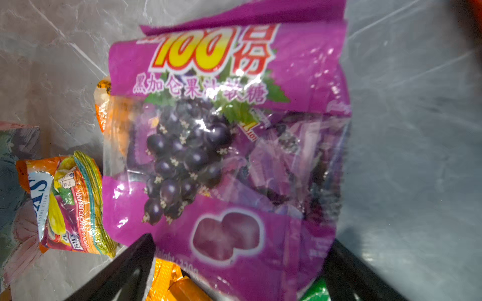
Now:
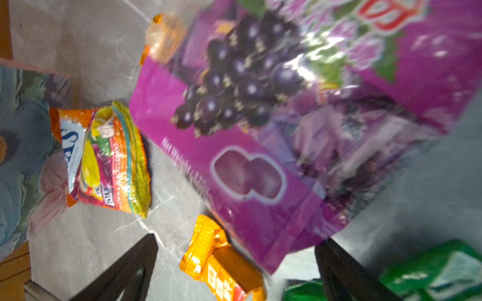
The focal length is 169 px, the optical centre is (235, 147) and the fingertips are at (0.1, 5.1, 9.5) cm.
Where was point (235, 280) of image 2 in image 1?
out of view
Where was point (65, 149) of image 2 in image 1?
[34, 199]
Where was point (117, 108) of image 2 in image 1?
[78, 158]
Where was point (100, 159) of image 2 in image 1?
[64, 209]
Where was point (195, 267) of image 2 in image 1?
out of view
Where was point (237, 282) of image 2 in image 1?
out of view
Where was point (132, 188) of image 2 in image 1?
[97, 231]
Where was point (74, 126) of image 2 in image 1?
[42, 175]
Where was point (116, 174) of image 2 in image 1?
[80, 221]
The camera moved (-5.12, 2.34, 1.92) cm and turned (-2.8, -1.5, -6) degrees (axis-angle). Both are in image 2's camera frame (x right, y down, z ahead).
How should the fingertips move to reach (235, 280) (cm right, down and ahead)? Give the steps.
Same point in image 1: out of view, so can't triangulate
Depth ≈ 13.8 cm
Right of the camera ≈ 0.0 cm
Down from the camera ≈ 10.2 cm
Offset = (right, down, depth) − fingertips = (0.0, 10.2, 13.8) − (0.1, 5.1, 9.5) = (-0.1, 5.1, 4.3) cm
Between the fingers? no
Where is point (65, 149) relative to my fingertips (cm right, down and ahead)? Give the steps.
Same point in image 1: (34, 199)
Lens distortion: small
With the camera's turn undone = (34, 199) rotated by (2.8, 1.5, 6) degrees = (43, 169)
Shift in x = 43 − 65 = -22 px
Pixels from centre = 43 − 235 = -192 px
Depth = (focal length × move right − pixels from centre × move ahead) ÷ shift = (169 × (-5.12) − (-192) × 1.92) ÷ (-22) = (-865.28 − (-368.64)) ÷ (-22) = -496.64 ÷ (-22) = 22.6 cm
Right of the camera = (x − centre x) × depth ÷ focal length = (65 − 235) × 22.6 ÷ 169 = -22.7 cm
Down from the camera = (y − centre y) × depth ÷ focal length = (149 − 147) × 22.6 ÷ 169 = 0.3 cm
Offset = (right, down, depth) − fingertips = (-22.7, 0.3, 22.6) − (0.1, 5.1, 9.5) = (-22.8, -4.8, 13.1) cm
Between the fingers? no
